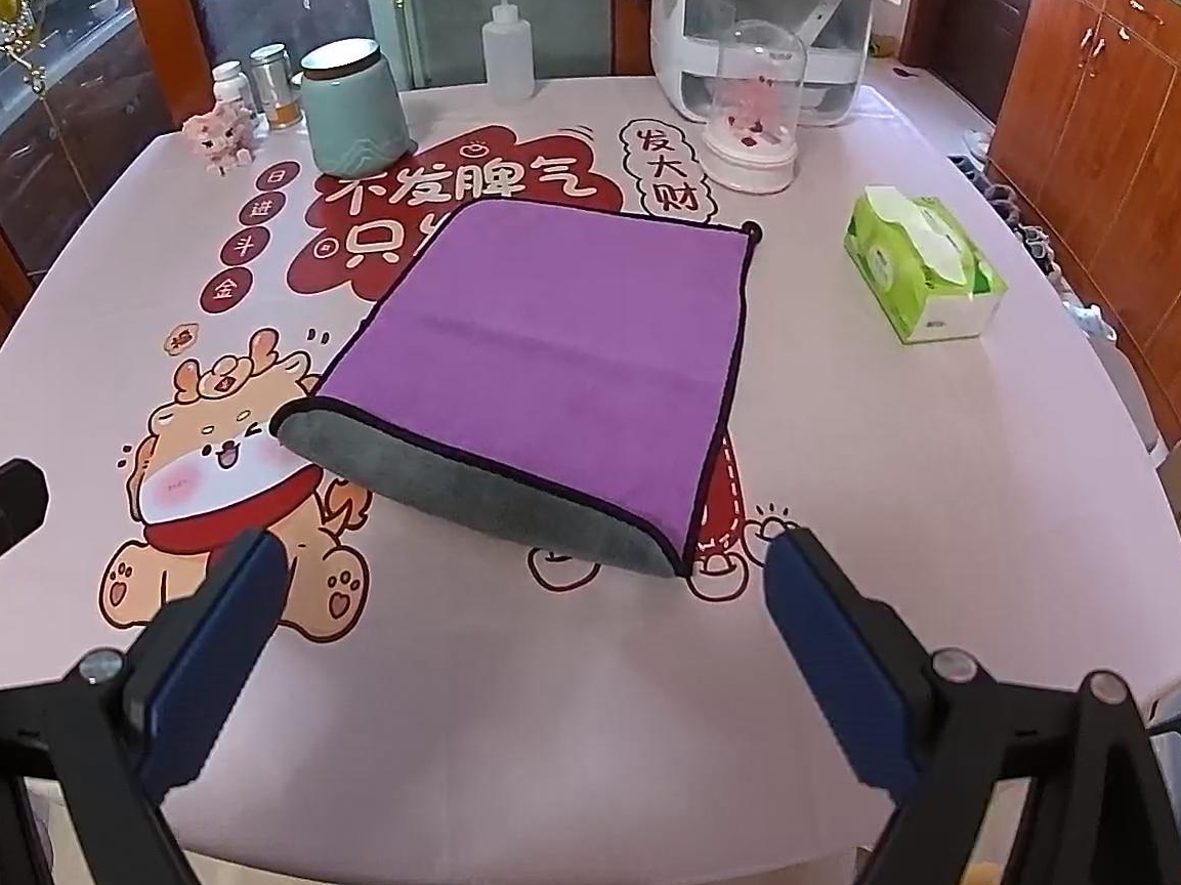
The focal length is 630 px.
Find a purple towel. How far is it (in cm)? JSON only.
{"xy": [554, 351], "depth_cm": 47.6}
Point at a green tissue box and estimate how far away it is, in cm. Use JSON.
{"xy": [930, 278], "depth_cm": 42.6}
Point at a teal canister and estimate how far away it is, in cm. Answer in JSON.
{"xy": [349, 93], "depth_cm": 59.7}
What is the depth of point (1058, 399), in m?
0.41
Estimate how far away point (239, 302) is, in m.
0.55
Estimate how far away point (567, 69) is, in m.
0.86
